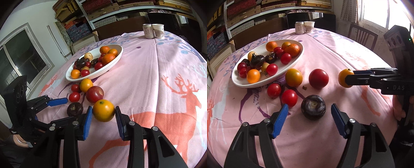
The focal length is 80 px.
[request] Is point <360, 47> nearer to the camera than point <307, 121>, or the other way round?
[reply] point <307, 121>
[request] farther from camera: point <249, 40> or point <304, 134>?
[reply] point <249, 40>
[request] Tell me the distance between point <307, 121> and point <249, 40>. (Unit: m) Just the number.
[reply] 1.289
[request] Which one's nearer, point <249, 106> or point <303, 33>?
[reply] point <249, 106>
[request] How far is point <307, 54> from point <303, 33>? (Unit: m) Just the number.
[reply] 0.315
